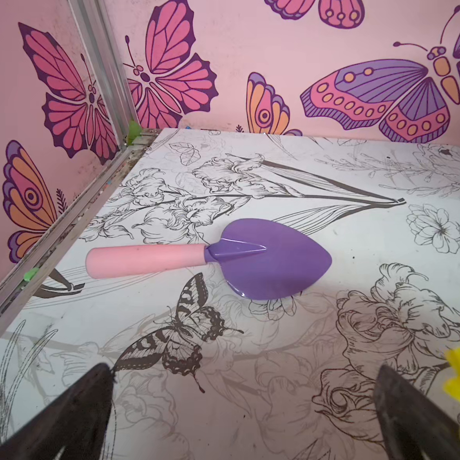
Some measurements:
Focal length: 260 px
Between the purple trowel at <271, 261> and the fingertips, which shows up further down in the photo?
the fingertips
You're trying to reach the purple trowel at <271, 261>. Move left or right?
right
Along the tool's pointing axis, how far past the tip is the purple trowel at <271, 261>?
about 12.2 centimeters
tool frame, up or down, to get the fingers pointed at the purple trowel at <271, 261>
down
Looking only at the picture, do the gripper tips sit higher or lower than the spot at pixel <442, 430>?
higher
